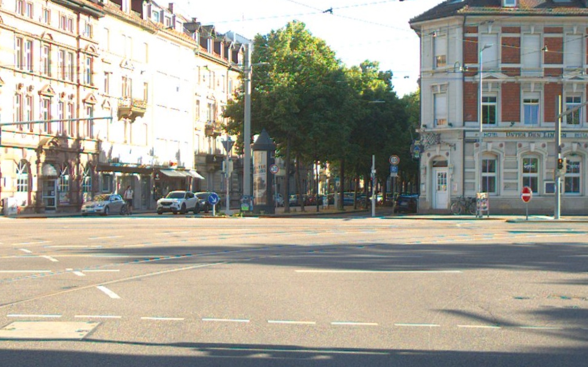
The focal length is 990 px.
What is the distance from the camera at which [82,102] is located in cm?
7307

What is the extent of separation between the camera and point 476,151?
5828cm

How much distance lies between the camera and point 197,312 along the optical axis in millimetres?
11141

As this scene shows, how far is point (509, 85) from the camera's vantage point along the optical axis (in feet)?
192

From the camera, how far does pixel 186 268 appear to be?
55.1ft

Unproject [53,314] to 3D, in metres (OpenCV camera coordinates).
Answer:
(-2.62, 1.37, 10.67)

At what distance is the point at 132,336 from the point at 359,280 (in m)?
6.31

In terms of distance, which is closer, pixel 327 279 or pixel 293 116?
pixel 327 279

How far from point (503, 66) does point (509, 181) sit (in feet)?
21.2

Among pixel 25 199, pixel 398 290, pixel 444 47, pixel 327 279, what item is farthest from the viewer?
pixel 25 199

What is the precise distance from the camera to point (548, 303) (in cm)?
1292

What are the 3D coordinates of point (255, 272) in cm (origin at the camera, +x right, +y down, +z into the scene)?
(-64, 141, 1632)

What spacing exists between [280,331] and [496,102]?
5032 cm

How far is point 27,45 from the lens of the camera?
65.7m

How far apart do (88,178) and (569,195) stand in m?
35.7

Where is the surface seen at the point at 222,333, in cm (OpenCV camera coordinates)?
(-71, 141, 975)

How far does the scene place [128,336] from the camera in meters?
9.30

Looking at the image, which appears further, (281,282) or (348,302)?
(281,282)

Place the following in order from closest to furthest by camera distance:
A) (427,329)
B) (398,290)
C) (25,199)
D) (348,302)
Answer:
(427,329) → (348,302) → (398,290) → (25,199)

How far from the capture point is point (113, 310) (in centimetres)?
1119

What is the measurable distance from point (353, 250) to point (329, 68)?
4891cm

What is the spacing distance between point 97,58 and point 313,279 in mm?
63408

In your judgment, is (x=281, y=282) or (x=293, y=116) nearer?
(x=281, y=282)
